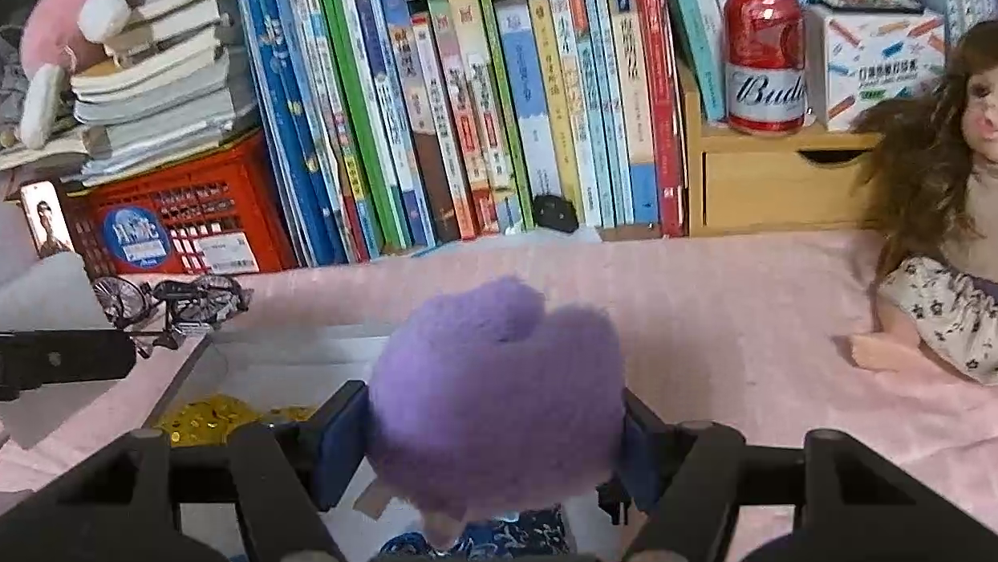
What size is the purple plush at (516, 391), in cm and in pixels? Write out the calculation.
Real size ≈ 5.8 cm
Endpoints: (368, 452), (619, 349)
Apparent size = √((619 - 368)² + (452 - 349)²) = 271 px
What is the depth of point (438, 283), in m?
0.50
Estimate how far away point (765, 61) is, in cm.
39.3
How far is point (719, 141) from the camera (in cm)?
44.6
